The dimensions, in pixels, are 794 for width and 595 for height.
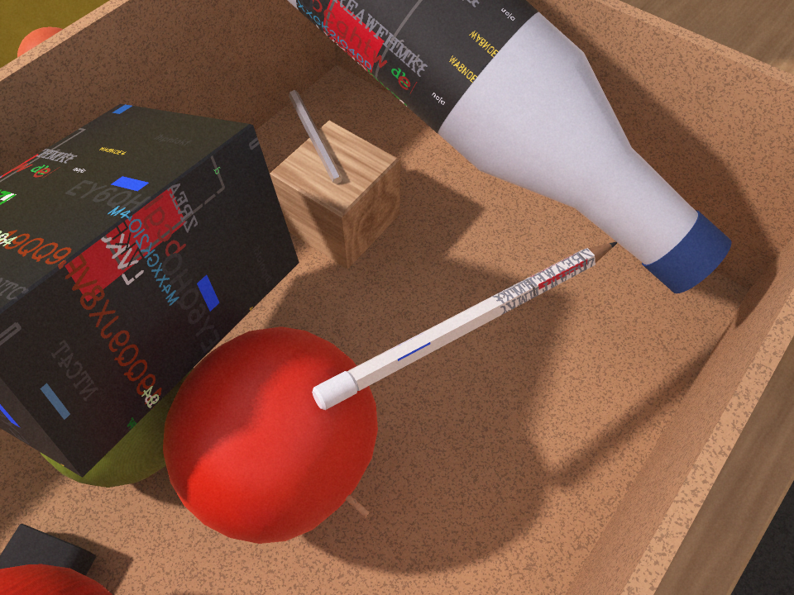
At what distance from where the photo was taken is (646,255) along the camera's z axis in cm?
27.0

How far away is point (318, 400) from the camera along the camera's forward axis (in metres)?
0.227

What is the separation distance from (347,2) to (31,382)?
0.552 ft

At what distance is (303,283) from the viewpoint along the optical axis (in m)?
0.360

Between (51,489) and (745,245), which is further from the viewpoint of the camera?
(745,245)

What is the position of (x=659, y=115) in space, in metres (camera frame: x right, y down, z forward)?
(0.123, -0.086, 0.318)

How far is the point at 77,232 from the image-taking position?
0.205 meters

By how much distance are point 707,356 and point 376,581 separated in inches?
7.62

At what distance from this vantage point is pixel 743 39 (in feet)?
1.537

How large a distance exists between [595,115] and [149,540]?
0.252m

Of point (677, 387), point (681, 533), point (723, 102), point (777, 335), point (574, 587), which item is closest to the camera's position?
point (681, 533)

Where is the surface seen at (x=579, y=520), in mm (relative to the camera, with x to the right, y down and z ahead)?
(80, 97, 296)

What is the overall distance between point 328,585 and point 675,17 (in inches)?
17.23

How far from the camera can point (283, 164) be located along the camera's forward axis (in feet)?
1.122

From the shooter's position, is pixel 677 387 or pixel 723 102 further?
pixel 677 387

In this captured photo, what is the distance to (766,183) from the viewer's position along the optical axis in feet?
1.008

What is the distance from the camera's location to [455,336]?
0.246m
